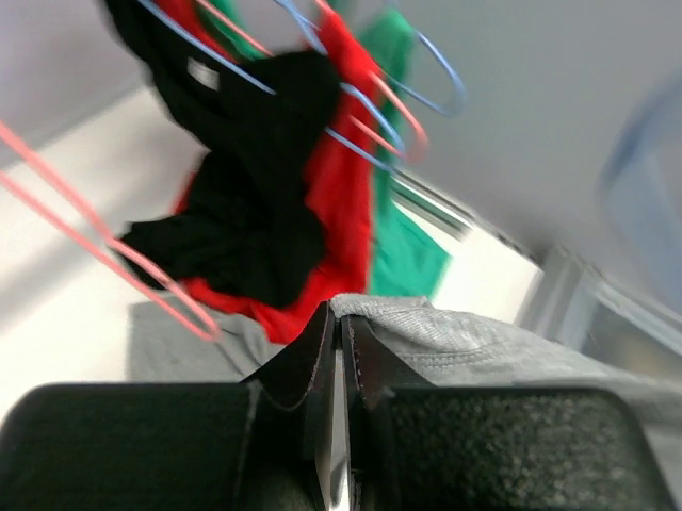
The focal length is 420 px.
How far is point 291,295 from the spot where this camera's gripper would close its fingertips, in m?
0.337

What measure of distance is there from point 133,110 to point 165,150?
4.01 inches

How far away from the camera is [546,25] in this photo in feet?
1.566

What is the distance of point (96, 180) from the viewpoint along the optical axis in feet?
1.942

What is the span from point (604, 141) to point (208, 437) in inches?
24.99

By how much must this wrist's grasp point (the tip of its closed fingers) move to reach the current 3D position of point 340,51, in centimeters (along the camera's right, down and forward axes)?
(0.0, -15.2, 11.6)

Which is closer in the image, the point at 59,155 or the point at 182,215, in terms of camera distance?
the point at 182,215

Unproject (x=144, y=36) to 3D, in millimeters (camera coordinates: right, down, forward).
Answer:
(-183, -208, 381)

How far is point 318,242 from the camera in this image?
18.28 inches

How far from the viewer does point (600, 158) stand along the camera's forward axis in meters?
0.553

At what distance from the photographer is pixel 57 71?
585mm

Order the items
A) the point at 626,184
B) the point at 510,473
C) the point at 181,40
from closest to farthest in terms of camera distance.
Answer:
the point at 510,473 → the point at 181,40 → the point at 626,184

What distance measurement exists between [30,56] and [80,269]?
0.292 m

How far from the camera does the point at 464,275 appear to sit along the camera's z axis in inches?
25.13

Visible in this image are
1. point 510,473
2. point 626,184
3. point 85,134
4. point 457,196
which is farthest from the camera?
point 457,196

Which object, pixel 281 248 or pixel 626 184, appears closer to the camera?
pixel 281 248

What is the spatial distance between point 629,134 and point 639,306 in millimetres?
304

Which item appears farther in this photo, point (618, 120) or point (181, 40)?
point (618, 120)

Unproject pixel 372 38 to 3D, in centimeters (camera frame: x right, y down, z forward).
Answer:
(2.1, -16.1, 30.0)

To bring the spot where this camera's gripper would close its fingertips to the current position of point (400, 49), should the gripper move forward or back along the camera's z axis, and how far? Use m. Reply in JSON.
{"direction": "forward", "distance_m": 0.145}

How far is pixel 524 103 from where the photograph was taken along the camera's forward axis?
55.6 cm

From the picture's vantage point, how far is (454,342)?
141mm

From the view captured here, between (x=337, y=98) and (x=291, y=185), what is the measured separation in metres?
0.131

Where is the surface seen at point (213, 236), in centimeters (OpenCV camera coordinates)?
(-15.2, -3.0, 49.1)

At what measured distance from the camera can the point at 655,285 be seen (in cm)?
64.9

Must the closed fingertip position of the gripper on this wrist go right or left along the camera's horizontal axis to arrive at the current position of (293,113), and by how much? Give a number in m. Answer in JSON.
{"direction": "left", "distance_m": 0.036}

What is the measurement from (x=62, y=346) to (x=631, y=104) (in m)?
0.721
